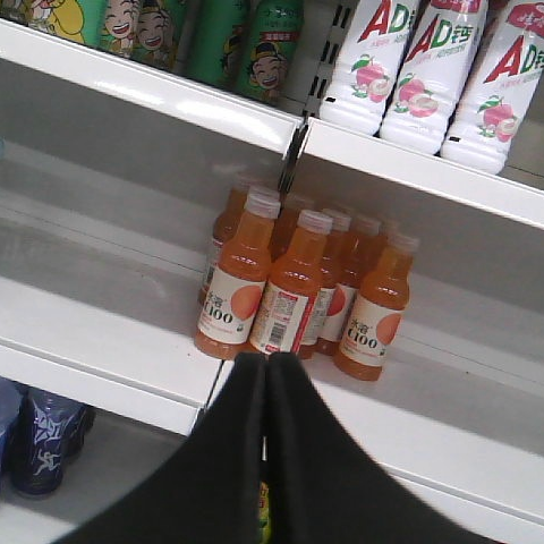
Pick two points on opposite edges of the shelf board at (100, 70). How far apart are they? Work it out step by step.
Physical size ~ 3.1 cm
Opposite edges: (94, 89), (106, 53)
Size in the image = sqrt((106 - 94)**2 + (89 - 53)**2) = 38 px
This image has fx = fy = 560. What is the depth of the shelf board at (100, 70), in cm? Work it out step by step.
Depth = focal length * physical size / size in the image = 560 * 3.1 / 38 = 45.7 cm
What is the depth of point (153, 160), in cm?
84.8
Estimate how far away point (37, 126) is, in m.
0.848
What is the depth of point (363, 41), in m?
0.537
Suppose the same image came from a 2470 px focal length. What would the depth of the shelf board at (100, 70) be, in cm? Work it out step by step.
Depth = focal length * physical size / size in the image = 2470 * 3.1 / 38 = 201.5 cm
